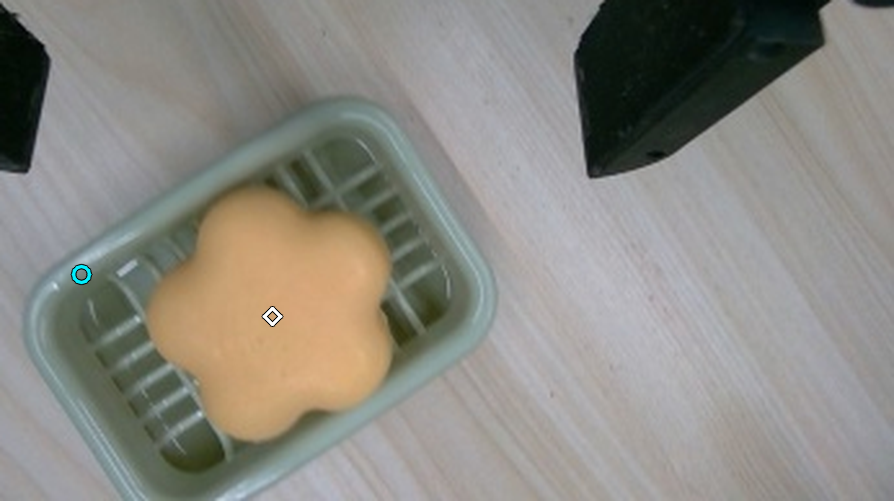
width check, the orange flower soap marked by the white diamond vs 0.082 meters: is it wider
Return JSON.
{"value": false}
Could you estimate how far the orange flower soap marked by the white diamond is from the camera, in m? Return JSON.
{"value_m": 0.136}
